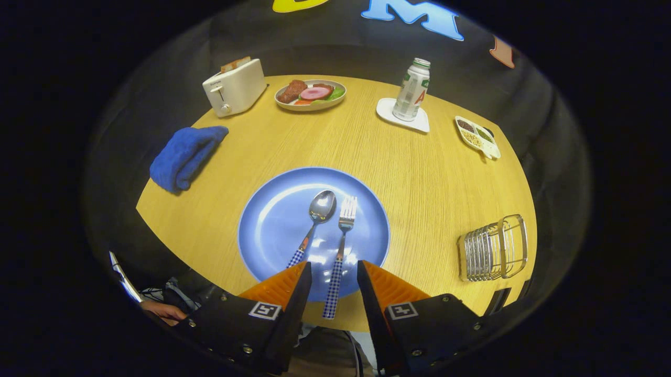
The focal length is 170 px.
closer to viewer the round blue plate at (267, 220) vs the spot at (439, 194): the round blue plate at (267, 220)
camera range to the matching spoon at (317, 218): 0.235 m
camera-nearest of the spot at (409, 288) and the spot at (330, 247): the spot at (409, 288)
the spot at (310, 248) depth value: 0.219 m
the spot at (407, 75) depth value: 0.260 m
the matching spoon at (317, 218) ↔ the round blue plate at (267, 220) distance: 0.074 m
